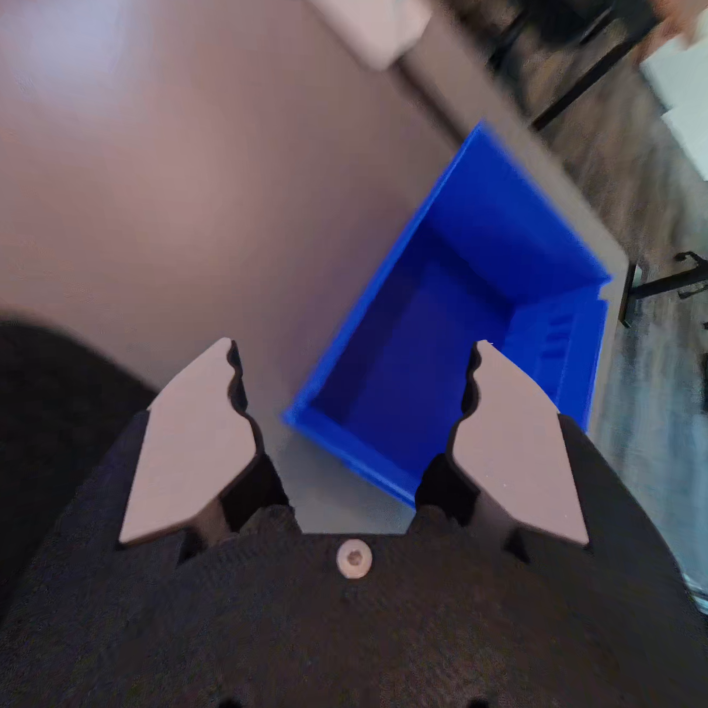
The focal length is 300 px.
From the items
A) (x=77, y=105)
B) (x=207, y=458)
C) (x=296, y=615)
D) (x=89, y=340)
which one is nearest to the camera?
(x=296, y=615)

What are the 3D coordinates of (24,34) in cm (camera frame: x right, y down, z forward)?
(-23.7, -23.1, 21.4)

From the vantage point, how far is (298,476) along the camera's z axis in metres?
0.240

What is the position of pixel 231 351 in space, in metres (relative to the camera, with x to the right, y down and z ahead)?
(-0.047, -0.001, 0.114)

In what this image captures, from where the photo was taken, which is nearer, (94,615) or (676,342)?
(94,615)

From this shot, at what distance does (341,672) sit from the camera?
0.039 meters

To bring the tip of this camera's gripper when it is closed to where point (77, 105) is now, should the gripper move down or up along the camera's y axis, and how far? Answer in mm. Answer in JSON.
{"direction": "up", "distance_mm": 177}

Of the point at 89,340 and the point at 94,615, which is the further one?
the point at 89,340

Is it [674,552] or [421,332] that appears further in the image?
[674,552]

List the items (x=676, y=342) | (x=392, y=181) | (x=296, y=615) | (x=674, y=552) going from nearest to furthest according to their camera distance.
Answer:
(x=296, y=615) → (x=392, y=181) → (x=674, y=552) → (x=676, y=342)

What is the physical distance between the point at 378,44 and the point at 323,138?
0.584 feet

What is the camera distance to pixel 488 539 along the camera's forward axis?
0.064 meters

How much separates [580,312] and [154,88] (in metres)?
0.447

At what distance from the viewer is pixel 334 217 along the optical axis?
0.303m

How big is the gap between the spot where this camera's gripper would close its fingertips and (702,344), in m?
3.587

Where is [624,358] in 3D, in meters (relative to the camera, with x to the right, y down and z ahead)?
(1.686, 0.031, 1.854)

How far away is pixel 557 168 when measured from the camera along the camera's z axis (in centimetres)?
52.0

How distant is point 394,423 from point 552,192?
0.493 meters

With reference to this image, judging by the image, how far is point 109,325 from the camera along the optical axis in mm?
206

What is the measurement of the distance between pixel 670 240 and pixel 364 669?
12.565 ft

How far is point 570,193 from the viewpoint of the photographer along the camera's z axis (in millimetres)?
523

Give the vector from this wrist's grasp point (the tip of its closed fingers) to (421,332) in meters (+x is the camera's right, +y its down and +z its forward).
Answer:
(0.075, -0.015, 0.178)

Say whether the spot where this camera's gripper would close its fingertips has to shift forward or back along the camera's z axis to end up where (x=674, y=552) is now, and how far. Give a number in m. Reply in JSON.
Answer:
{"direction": "forward", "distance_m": 1.527}

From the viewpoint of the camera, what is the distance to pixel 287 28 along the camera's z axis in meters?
0.318

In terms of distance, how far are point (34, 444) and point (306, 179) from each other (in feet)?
0.957

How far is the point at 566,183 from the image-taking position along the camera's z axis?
524 mm

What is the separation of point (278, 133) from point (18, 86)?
0.183 meters
